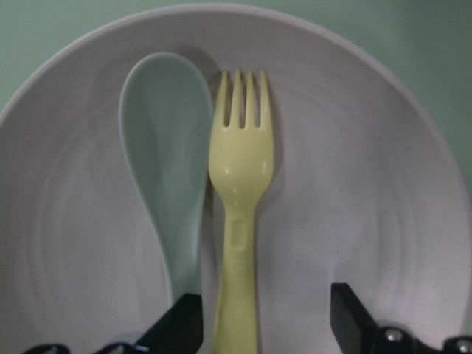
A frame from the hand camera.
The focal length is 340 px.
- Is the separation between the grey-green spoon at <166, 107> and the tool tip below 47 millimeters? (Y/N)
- N
